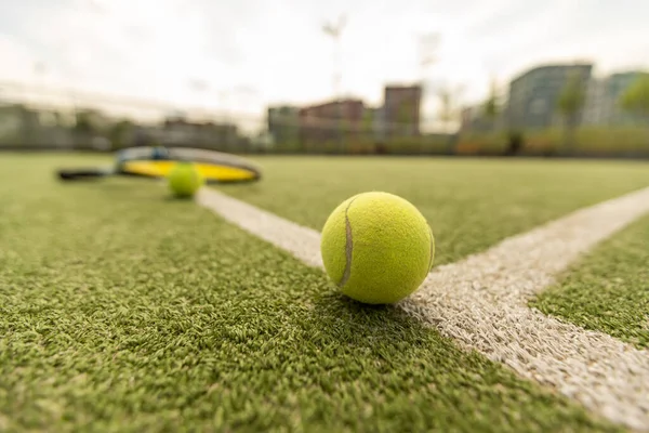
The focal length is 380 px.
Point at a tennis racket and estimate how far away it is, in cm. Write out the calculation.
Location: (168, 160)
Endpoints: (60, 171), (254, 165)
Size in the image = sqrt((254 - 60)^2 + (171 - 165)^2) = 194 px
Real size ≈ 40.0 cm
Distance from the camera = focal length * real size / size in the image = 380 * 40.0 / 194 = 78.4 cm
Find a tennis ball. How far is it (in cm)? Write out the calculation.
Location: (376, 248)
Endpoints: (329, 217), (425, 277)
Size in the image = sqrt((425 - 329)^2 + (277 - 217)^2) = 113 px
Real size ≈ 7.7 cm
Distance from the camera = focal length * real size / size in the image = 380 * 7.7 / 113 = 25.9 cm
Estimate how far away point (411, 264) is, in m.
0.25
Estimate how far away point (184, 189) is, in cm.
63.4
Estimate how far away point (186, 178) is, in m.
0.63
